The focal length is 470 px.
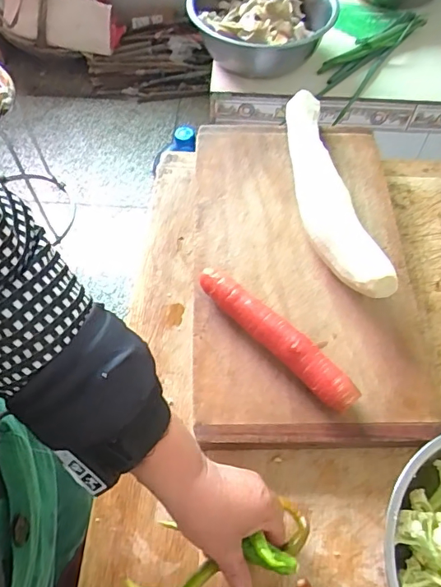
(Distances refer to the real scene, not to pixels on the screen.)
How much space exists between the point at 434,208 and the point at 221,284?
0.324 m

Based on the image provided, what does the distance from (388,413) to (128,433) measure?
258 mm

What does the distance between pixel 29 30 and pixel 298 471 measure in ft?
6.693

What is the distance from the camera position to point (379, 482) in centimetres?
45.5

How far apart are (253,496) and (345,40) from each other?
2.995 ft

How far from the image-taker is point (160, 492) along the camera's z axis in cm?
33.6

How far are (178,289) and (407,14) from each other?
82.2cm

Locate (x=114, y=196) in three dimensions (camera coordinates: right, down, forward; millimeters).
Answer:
(-370, -341, 1653)

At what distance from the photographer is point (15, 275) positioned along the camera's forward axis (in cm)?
27.9

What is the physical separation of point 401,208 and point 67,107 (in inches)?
65.79

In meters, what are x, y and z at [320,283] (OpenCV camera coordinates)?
(0.111, -0.011, 0.523)

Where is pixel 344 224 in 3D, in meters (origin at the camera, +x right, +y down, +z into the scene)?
(0.132, -0.073, 0.504)

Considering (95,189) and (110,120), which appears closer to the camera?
(95,189)

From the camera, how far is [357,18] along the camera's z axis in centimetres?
101.5

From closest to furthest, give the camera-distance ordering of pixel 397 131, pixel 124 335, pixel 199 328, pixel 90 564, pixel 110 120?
pixel 124 335 → pixel 90 564 → pixel 199 328 → pixel 397 131 → pixel 110 120

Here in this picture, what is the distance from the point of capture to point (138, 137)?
1775mm

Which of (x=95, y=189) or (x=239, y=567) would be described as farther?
(x=95, y=189)

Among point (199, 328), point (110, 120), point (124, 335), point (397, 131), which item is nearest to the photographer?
point (124, 335)

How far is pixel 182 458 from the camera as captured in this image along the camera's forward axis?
1.108ft

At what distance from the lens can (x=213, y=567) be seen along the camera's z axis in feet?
1.239

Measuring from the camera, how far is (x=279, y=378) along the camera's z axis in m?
0.468

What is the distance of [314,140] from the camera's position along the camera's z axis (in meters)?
0.587

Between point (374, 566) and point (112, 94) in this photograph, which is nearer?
point (374, 566)
